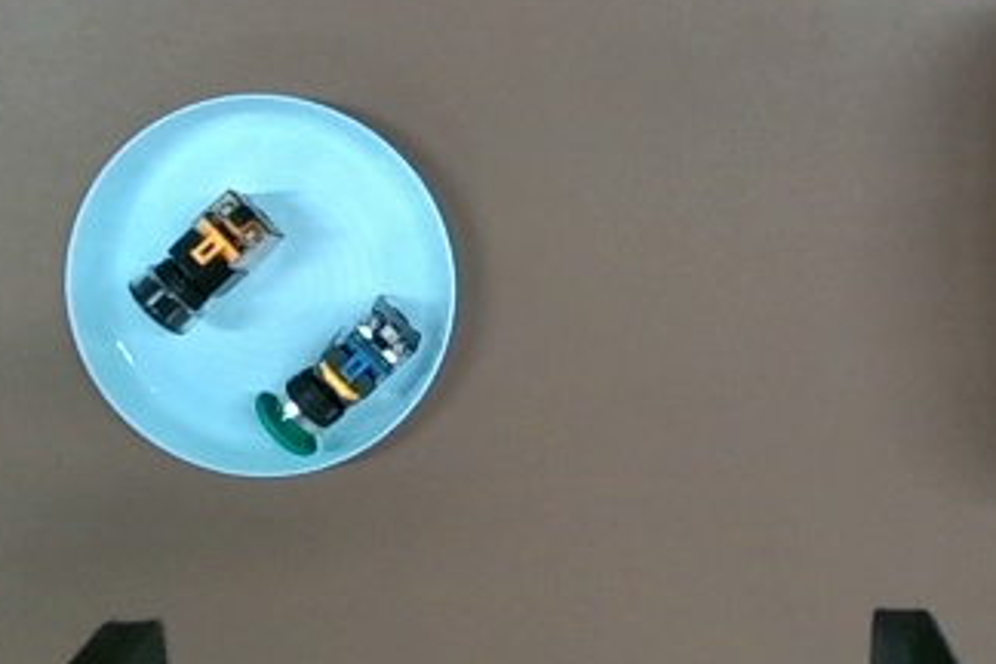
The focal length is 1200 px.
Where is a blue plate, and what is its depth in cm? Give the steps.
Pixel: (358, 216)
Opposite edges: (66, 285), (453, 285)
Apparent span = 453 - 66 = 387 px
Actual span ≈ 18.7 cm
Depth = focal length * actual span / apparent span = 1200 * 18.7 / 387 = 58.0 cm
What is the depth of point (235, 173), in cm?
58.7
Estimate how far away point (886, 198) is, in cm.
59.7
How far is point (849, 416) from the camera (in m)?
0.606
